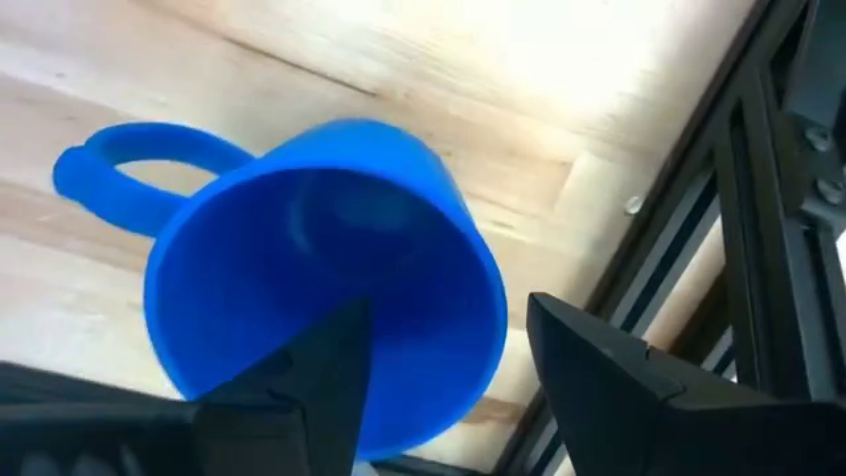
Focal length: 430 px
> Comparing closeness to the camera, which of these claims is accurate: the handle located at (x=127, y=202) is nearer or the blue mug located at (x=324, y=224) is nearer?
the handle is nearer
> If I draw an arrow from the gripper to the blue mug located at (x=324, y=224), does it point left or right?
left
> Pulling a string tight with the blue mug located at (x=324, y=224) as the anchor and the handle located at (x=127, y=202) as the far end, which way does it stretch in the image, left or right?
left
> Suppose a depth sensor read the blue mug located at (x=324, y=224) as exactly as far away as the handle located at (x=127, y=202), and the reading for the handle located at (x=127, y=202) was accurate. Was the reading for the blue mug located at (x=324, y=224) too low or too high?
too low
